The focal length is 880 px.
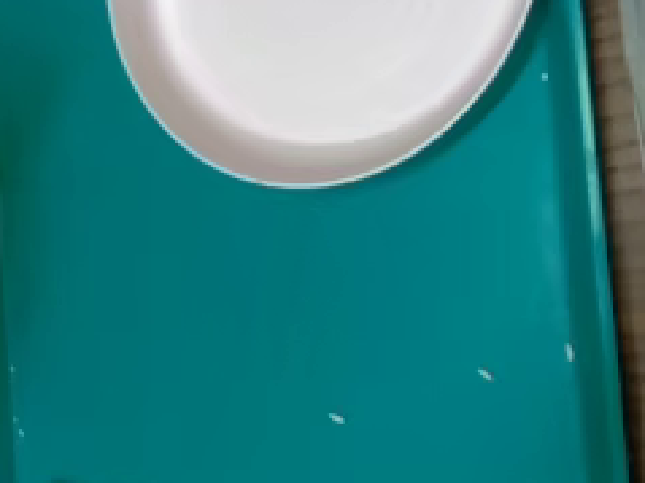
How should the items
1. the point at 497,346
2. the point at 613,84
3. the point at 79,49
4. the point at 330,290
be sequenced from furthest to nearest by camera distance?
the point at 79,49 → the point at 330,290 → the point at 497,346 → the point at 613,84

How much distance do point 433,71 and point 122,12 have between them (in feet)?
0.448

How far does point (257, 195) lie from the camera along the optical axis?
0.361 meters

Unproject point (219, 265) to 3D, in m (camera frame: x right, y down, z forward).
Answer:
(-0.043, 0.010, 0.372)

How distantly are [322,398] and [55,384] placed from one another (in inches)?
5.59

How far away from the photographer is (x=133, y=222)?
0.392m

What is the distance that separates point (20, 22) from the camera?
0.420 meters

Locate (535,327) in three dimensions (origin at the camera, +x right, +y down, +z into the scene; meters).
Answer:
(0.075, 0.030, 0.309)

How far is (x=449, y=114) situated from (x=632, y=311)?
0.092 meters

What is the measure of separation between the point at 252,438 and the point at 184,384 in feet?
0.128

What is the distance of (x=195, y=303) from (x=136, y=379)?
1.88 inches

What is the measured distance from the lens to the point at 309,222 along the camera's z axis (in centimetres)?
35.0

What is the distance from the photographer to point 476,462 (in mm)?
322

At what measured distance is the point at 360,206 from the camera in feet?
1.112

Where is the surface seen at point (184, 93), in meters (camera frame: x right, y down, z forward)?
(-0.057, -0.062, 0.364)

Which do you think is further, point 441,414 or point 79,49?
point 79,49

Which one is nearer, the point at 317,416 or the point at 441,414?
the point at 441,414

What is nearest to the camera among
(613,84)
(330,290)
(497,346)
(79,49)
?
(613,84)

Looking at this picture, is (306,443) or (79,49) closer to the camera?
(306,443)

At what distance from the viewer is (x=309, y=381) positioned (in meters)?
0.354

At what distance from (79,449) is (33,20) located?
20.3 centimetres

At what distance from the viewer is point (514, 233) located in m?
0.311

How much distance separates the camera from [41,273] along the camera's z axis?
0.420 meters
